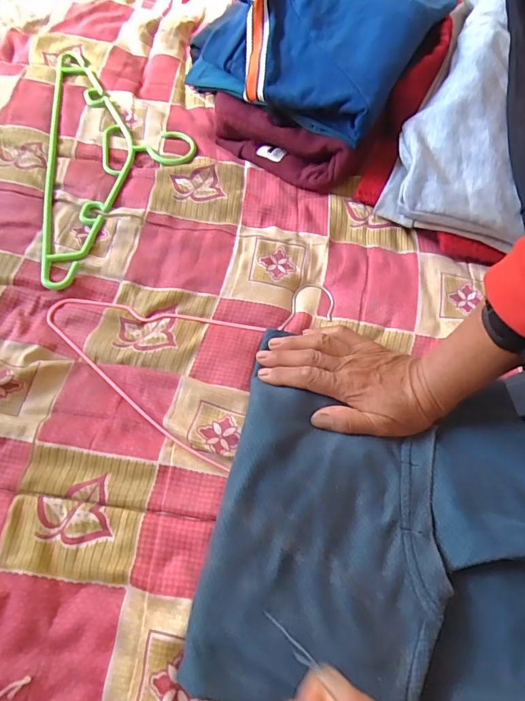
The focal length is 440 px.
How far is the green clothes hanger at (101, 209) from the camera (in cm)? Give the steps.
Endpoints: (68, 50), (68, 287)
Physical size: about 28.2 cm
Apparent size = 287 - 50 = 237 px
Distance = focal length * physical size / apparent size = 440 * 28.2 / 237 = 52.4 cm
